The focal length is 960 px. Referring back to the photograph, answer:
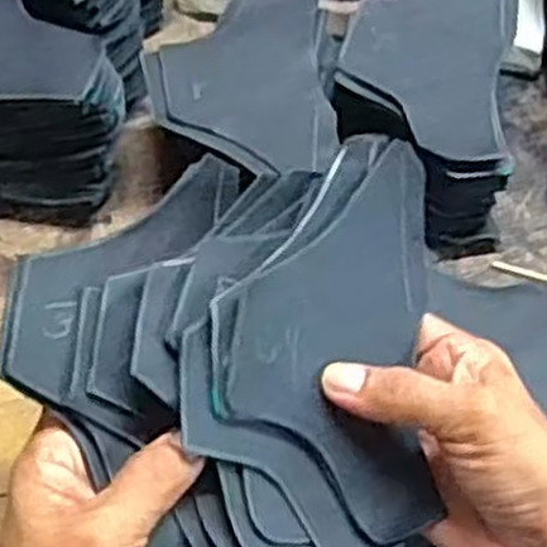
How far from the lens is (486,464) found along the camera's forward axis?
331 mm

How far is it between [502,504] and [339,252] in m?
0.110

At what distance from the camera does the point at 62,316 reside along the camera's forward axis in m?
0.343

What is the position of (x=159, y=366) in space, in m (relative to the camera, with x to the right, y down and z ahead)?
(-0.040, 0.033, 0.336)

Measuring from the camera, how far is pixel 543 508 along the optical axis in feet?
1.086

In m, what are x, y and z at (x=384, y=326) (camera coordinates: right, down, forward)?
(0.043, 0.021, 0.372)

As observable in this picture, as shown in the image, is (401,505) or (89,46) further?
(89,46)

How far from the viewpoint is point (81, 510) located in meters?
0.323

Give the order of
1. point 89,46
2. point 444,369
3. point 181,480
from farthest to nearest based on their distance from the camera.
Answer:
point 89,46 > point 444,369 > point 181,480

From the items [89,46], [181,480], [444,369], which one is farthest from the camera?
[89,46]

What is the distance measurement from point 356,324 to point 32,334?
11.9 cm

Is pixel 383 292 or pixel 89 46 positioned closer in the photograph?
pixel 383 292

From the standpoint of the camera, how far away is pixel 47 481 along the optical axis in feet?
1.082

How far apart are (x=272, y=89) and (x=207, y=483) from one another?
0.761 feet

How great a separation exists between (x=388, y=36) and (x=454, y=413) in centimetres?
24.7

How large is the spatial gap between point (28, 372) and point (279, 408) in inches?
3.52

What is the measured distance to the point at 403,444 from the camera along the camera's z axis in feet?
1.213

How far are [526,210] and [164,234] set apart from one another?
0.247 meters

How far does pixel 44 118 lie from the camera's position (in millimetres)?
486

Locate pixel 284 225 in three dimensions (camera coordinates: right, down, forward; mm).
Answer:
(4, -17, 364)

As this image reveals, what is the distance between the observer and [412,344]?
1.237 feet

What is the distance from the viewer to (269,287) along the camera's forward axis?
1.147 ft
